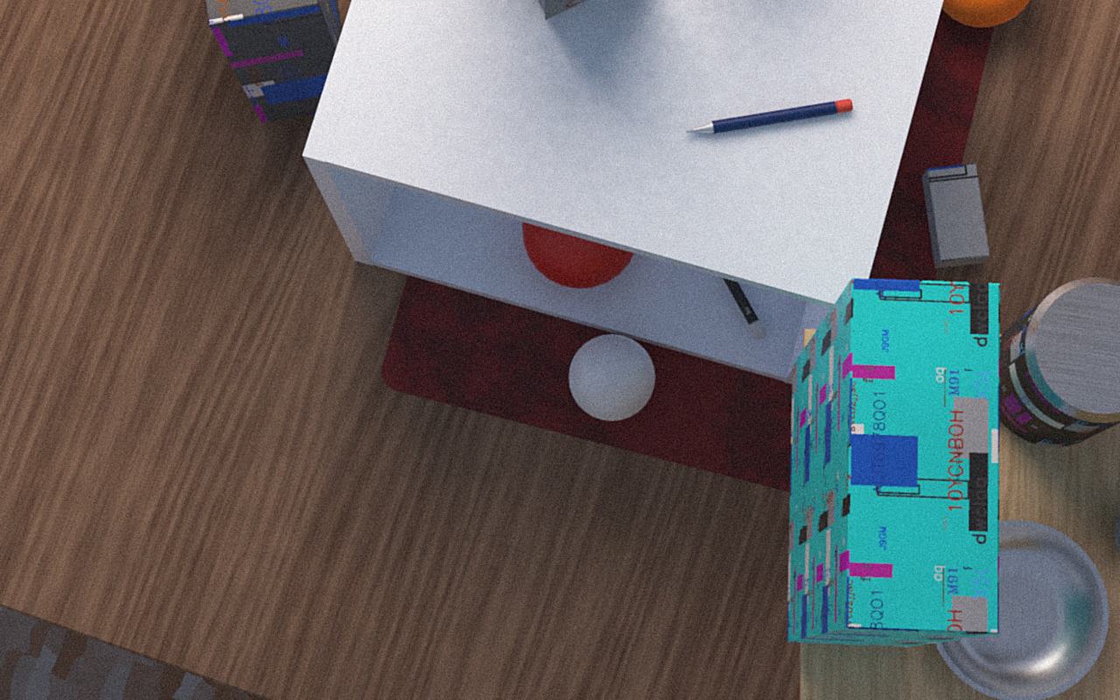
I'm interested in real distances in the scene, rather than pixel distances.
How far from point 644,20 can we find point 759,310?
0.305m

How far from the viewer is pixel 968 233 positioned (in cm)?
140.0

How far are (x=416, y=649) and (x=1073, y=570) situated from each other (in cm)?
47.2

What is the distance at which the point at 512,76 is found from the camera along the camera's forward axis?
1.153 meters

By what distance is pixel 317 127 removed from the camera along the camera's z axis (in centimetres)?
114.8

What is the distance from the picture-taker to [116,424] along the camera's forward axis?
140.6cm

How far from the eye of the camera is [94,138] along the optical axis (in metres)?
1.440

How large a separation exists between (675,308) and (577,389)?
95 mm

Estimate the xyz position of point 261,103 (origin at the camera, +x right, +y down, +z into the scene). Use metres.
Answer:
(-0.204, -0.168, 1.397)

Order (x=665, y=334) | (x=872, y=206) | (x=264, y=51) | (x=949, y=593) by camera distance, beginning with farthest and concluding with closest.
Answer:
1. (x=665, y=334)
2. (x=264, y=51)
3. (x=872, y=206)
4. (x=949, y=593)

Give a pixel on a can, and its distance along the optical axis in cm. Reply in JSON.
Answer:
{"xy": [1063, 365], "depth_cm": 102.1}

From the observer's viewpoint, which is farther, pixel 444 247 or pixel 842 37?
pixel 444 247

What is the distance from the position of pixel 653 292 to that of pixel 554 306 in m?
0.068

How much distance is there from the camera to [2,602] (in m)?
1.387

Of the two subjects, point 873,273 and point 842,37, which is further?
point 873,273

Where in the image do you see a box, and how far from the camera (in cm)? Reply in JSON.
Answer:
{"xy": [955, 215], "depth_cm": 140.2}

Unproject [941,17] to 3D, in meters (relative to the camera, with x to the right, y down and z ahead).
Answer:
(0.270, -0.235, 1.450)

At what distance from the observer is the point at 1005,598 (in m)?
1.107

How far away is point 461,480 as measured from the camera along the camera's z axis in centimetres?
139.9
